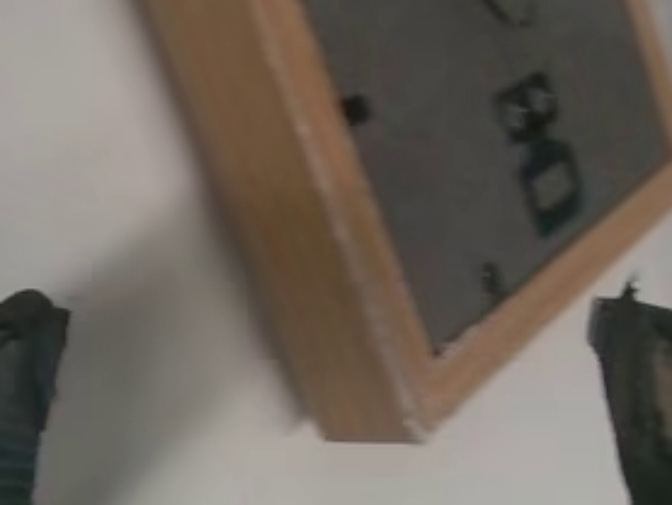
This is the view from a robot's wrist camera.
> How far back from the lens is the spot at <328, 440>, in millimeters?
155
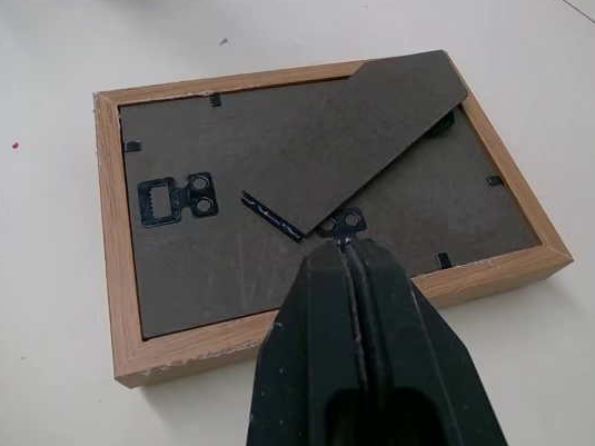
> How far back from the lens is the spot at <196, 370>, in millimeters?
147
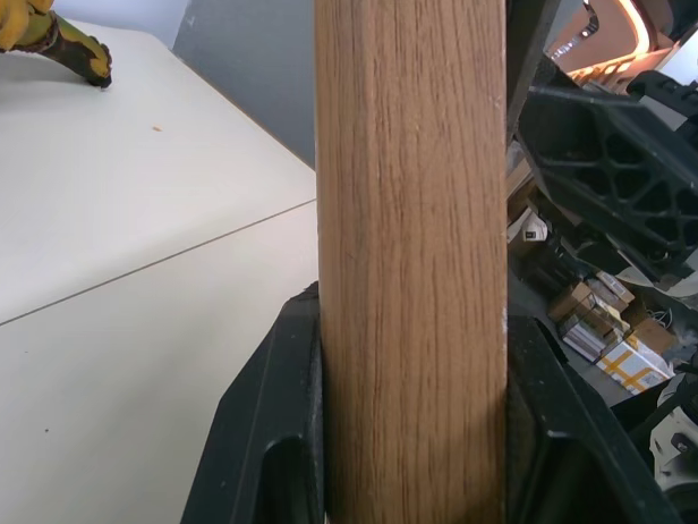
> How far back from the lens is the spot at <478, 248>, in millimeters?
68
